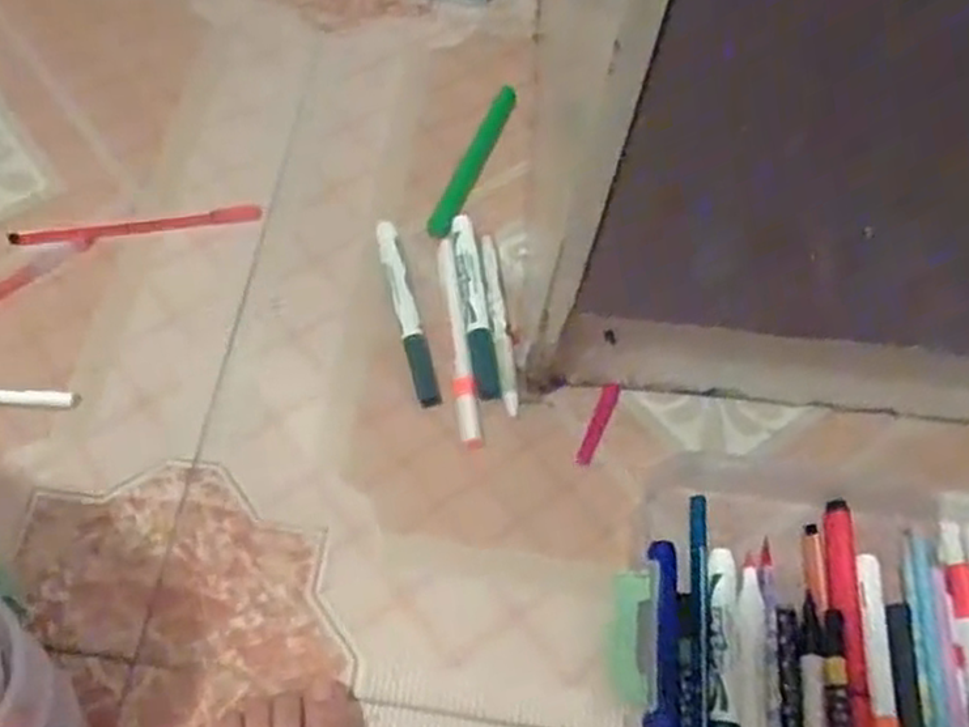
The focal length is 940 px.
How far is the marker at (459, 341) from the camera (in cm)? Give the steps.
Edges: (439, 242), (472, 447)
Real size across the view ≈ 13.1 cm
Size in pixels = √((472 - 439)² + (447 - 242)²) = 208 px
Depth = focal length · real size / size in pixels = 940 · 13.1 / 208 = 59.2 cm
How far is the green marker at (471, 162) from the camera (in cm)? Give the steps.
Edges: (513, 86), (432, 238)
Real size across the view ≈ 12.3 cm
Size in pixels = √((513 - 432)² + (238 - 86)²) = 172 px
Depth = focal length · real size / size in pixels = 940 · 12.3 / 172 = 67.2 cm
